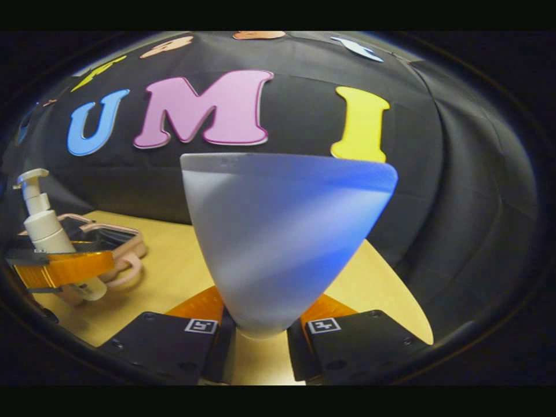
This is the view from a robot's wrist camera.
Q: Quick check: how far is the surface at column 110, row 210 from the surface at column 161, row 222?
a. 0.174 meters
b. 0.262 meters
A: b.
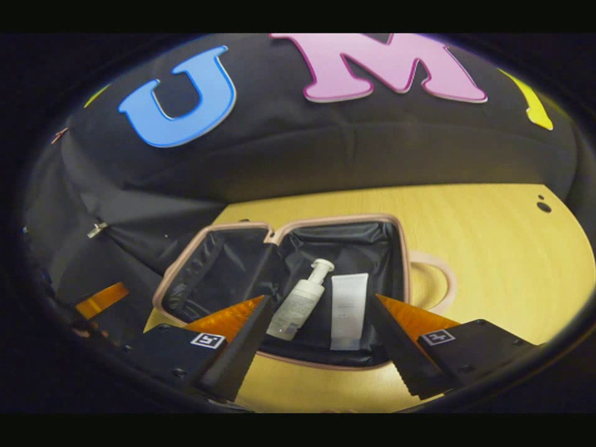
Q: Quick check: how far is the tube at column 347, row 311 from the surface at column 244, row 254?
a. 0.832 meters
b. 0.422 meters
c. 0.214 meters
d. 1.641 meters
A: c.
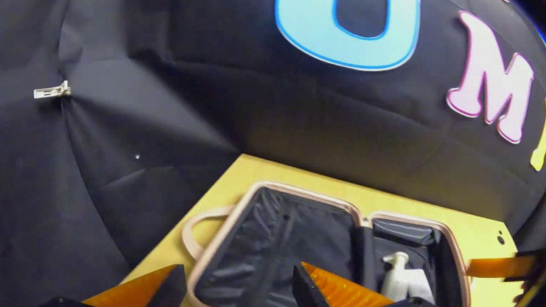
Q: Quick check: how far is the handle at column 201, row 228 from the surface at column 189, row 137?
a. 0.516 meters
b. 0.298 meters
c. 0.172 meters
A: b.
